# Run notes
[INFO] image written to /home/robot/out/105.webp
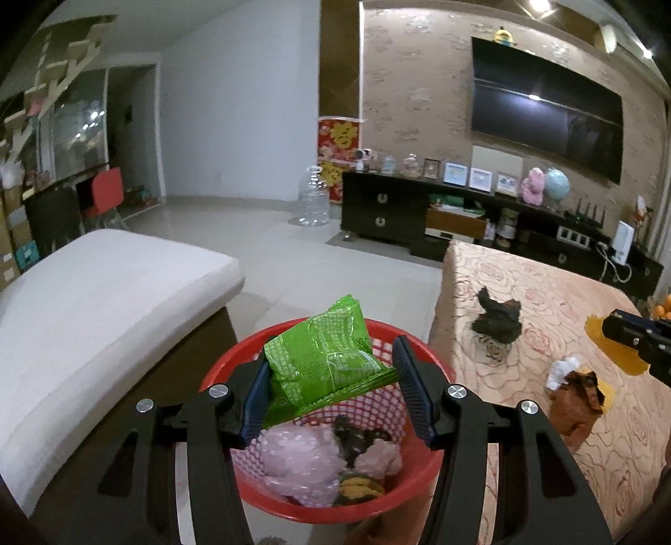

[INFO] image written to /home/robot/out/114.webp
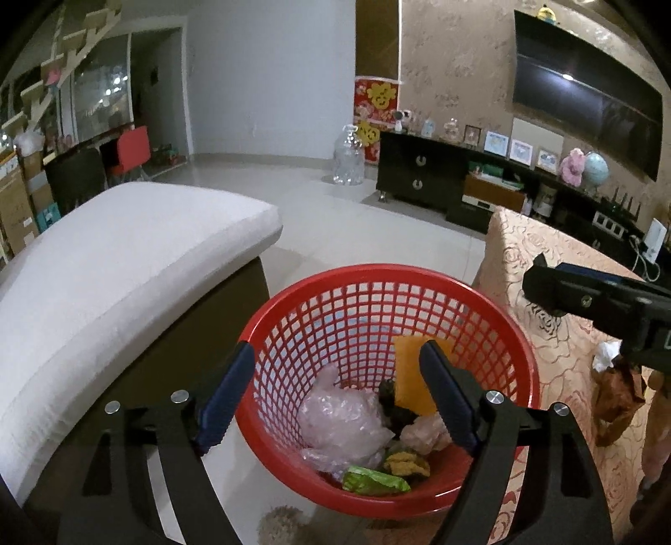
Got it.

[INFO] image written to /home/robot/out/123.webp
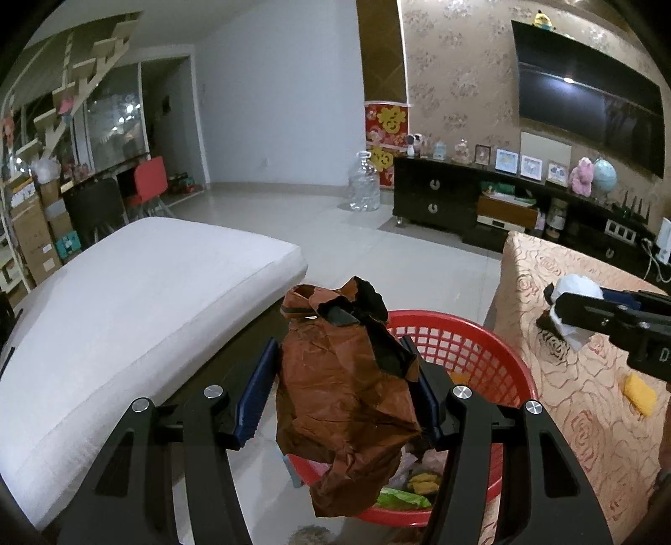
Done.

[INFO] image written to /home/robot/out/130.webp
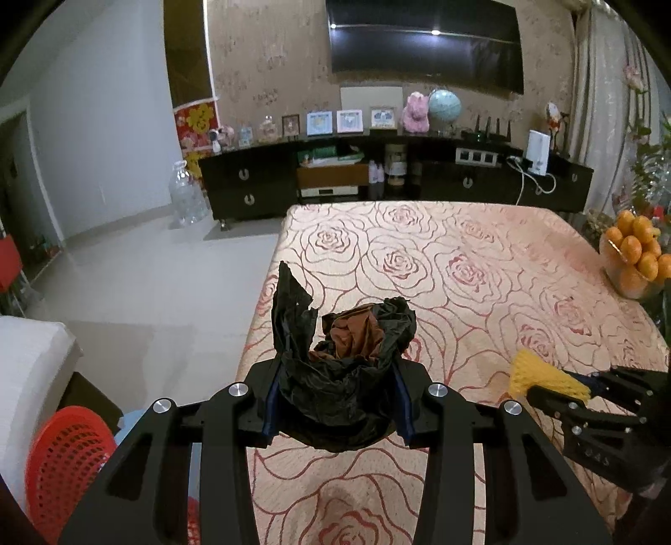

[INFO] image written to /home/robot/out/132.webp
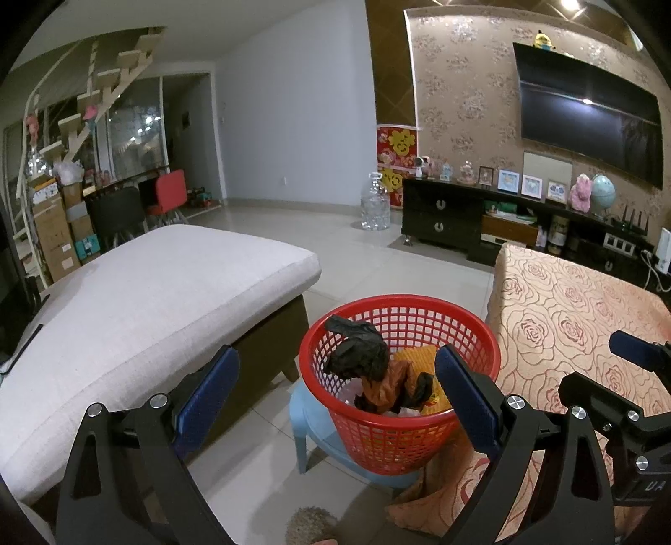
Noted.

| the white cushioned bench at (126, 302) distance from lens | 40 centimeters |
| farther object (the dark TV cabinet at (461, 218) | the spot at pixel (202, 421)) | The dark TV cabinet at (461, 218) |
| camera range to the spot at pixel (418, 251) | 155 centimeters |
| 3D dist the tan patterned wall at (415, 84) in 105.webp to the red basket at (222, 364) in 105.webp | 190 centimeters |
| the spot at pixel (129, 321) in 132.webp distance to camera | 35 centimeters |
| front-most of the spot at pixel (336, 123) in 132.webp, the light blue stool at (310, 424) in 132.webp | The light blue stool at (310, 424) in 132.webp |
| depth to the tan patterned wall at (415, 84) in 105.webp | 133 centimeters |
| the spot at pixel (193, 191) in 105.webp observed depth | 262 centimeters |
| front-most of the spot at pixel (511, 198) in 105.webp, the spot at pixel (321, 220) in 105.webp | The spot at pixel (511, 198) in 105.webp |
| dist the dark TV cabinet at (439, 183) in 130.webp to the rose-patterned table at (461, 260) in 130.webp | 93 centimeters |
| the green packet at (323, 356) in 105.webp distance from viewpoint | 10 centimeters |
